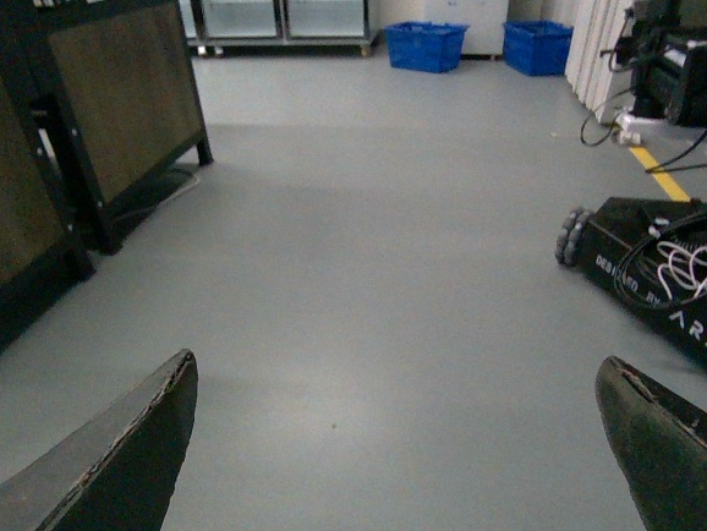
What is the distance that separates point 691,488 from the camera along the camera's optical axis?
7.4 centimetres

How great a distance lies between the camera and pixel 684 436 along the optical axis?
0.247ft

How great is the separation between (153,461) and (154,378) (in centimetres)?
1.4

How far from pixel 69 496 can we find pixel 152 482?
0.065 ft

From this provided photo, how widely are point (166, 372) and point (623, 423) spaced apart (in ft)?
0.28

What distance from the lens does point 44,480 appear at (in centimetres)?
6.5

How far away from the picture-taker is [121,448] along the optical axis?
0.235ft

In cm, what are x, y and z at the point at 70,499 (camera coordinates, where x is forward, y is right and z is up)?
(6.2, -3.6, -3.0)

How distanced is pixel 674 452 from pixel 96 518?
88 millimetres

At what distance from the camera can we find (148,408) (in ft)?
0.26

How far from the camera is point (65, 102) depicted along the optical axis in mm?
1141

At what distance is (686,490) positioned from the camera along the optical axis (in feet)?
0.25

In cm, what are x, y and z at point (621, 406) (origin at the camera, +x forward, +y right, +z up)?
(9.0, 5.0, -2.6)

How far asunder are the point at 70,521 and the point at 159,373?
0.095ft

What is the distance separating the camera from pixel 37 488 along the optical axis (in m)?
0.06

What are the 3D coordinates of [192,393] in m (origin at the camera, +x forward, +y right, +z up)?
(0.097, -0.032, -0.025)

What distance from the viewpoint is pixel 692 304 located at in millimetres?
821
